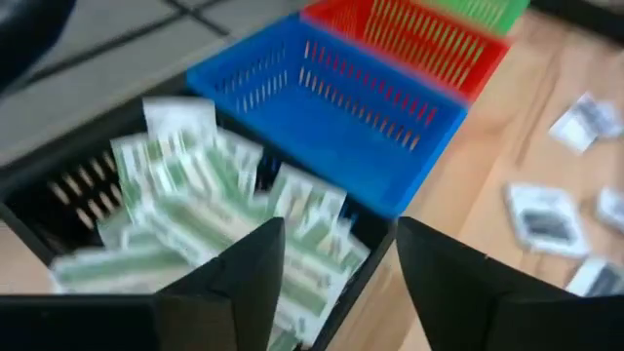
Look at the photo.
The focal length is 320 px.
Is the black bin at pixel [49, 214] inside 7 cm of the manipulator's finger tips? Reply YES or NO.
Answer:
NO
